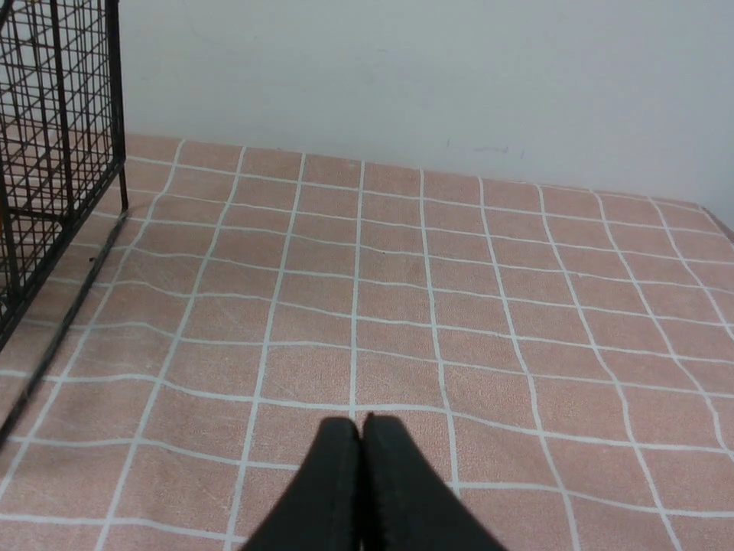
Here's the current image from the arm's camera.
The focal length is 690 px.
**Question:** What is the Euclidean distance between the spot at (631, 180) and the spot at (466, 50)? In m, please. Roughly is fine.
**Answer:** In the real scene, the spot at (631, 180) and the spot at (466, 50) are separated by 0.18 metres, point to point.

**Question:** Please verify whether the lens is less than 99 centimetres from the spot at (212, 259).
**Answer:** yes

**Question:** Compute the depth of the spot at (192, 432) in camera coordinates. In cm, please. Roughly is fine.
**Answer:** The z-distance from the camera to the spot at (192, 432) is 32 centimetres.

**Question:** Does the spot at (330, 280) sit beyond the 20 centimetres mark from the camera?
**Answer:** yes

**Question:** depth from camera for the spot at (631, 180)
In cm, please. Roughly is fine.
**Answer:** From the viewpoint of this photo, the spot at (631, 180) is 60 centimetres away.

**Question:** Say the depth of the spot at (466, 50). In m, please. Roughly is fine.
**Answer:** Measured from the camera, the spot at (466, 50) is 0.54 metres away.

